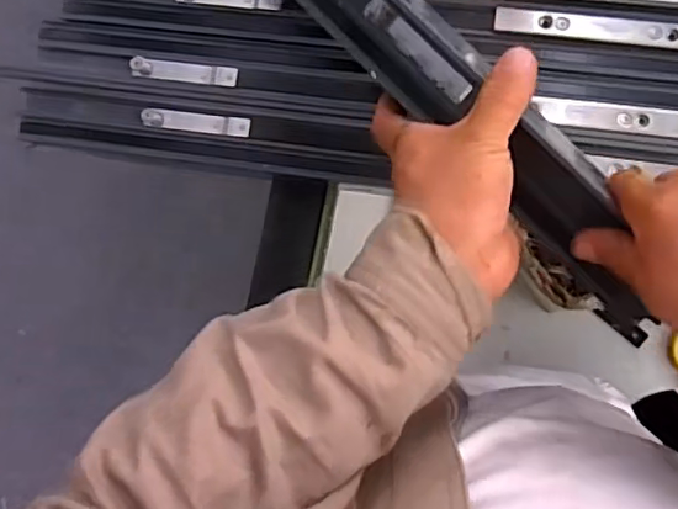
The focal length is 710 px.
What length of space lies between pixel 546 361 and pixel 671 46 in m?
0.401

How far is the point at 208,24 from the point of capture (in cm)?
55.7

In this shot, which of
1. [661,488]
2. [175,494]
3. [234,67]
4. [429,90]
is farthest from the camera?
[234,67]

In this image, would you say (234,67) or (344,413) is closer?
(344,413)

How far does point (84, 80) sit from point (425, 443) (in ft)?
1.275

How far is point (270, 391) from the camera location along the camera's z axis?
0.337 metres

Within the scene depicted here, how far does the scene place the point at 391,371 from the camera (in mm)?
338

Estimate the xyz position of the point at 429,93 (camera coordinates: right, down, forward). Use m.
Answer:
(0.055, -0.097, 0.413)

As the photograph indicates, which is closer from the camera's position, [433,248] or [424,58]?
[433,248]

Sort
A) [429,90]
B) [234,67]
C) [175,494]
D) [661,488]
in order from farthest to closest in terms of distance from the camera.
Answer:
[234,67]
[429,90]
[661,488]
[175,494]

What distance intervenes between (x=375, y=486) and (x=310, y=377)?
0.236 feet

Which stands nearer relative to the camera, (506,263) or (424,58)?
(506,263)

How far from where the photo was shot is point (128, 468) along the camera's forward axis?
0.328 meters

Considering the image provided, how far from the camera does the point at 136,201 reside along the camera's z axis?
1.508 metres

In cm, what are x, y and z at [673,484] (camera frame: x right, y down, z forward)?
(17.2, 11.7, 36.3)

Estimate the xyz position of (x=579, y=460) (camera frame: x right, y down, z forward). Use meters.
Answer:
(0.123, 0.103, 0.359)

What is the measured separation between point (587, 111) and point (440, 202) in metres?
0.198

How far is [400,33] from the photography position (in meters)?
0.451

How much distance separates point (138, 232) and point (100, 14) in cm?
102.8

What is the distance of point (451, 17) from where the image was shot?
19.51 inches

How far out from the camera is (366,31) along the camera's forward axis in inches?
16.74

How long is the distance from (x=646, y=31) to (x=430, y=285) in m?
0.284

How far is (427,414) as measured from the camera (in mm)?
420
